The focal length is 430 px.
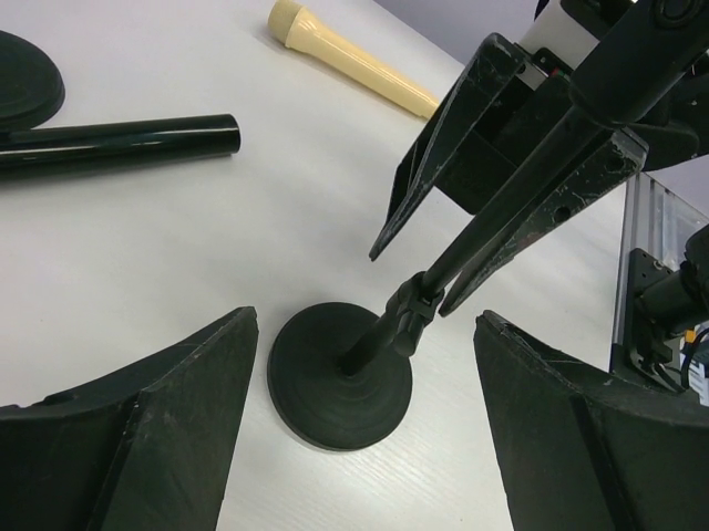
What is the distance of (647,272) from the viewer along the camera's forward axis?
1.824ft

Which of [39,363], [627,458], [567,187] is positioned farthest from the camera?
[39,363]

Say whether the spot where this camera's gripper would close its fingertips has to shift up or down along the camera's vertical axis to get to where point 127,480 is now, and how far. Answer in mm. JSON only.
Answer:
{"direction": "down", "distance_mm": 17}

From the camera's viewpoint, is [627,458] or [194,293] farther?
[194,293]

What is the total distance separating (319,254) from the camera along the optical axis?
38.7 centimetres

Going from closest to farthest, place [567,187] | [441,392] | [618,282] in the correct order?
[567,187] < [441,392] < [618,282]

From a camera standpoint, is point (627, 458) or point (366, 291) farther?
point (366, 291)

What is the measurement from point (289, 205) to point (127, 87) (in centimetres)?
18.7

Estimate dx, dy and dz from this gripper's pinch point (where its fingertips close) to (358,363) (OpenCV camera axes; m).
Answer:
(-0.002, 0.050, 0.157)

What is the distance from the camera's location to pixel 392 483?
311mm

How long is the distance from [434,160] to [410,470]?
22.9cm

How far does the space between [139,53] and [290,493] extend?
428 millimetres

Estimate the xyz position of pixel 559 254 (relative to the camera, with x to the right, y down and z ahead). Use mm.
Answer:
(242, -14, 521)

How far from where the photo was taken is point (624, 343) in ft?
1.569

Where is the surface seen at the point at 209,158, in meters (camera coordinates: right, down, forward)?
(-0.138, -0.099, 0.395)

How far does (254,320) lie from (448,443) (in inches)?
9.95

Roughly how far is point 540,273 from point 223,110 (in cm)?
38.4

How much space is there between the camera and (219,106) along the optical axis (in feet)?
1.419

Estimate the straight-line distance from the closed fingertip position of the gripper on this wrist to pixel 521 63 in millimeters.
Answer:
143

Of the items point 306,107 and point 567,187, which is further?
point 306,107

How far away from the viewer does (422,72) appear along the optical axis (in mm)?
615

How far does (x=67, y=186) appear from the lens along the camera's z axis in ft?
1.084

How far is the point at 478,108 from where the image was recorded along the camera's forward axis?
21.2cm

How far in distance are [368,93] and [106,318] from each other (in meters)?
0.396

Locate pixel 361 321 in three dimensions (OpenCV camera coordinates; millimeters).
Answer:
(1, 45, 357)

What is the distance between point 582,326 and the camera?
47.2 cm

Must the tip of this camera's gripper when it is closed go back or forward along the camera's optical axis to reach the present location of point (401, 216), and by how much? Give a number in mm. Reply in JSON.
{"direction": "forward", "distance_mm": 77}
